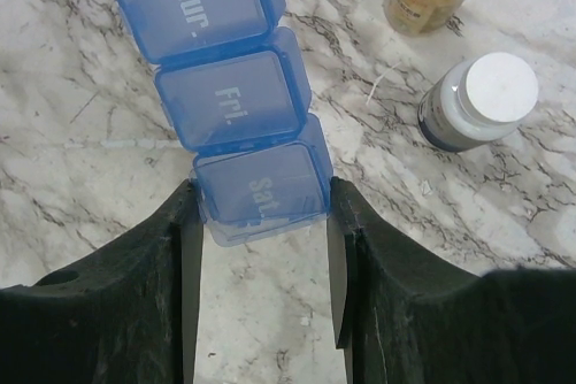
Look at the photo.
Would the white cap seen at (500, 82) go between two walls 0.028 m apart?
no
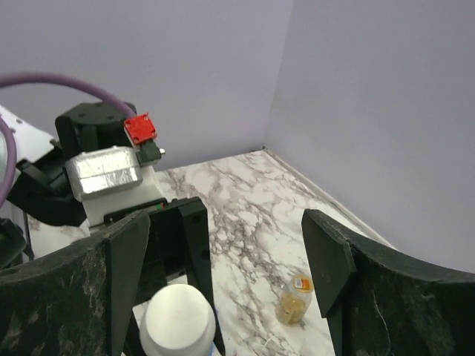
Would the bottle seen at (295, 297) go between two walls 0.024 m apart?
no
